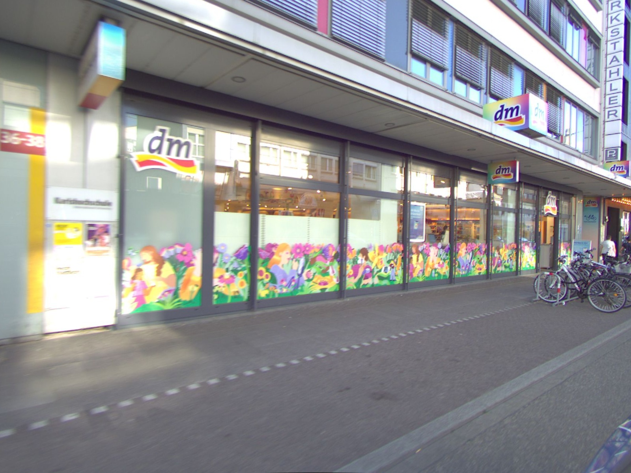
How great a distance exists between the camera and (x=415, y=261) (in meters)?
9.69

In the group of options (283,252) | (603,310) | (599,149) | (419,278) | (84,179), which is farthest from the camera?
(599,149)

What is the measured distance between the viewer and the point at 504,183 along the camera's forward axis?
12623 mm

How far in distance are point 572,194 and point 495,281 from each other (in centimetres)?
812

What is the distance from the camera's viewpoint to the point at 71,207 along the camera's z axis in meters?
4.99

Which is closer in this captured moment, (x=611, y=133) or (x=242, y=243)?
(x=242, y=243)

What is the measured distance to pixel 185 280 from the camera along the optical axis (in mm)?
5971

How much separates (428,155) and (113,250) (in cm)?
731

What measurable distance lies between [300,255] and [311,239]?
457 millimetres

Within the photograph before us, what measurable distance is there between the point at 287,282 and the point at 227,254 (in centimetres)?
132

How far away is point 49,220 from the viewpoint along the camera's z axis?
15.9 ft

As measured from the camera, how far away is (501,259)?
12.6 meters

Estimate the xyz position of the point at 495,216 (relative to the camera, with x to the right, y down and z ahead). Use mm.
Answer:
(5496, -603, 11951)

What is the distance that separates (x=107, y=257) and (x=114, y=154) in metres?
1.34

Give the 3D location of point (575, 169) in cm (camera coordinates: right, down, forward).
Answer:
(849, -212, 1272)

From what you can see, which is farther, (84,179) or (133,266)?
(133,266)

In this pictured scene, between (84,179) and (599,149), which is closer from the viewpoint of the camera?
(84,179)

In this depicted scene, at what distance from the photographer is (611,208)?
22.3 m

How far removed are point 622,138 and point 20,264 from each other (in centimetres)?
2349

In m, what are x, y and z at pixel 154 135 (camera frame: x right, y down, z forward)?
(-2.31, -1.40, 5.62)

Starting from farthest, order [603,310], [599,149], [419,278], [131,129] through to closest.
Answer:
[599,149] > [419,278] > [603,310] > [131,129]

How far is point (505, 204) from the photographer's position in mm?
13977

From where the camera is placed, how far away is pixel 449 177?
38.6 feet
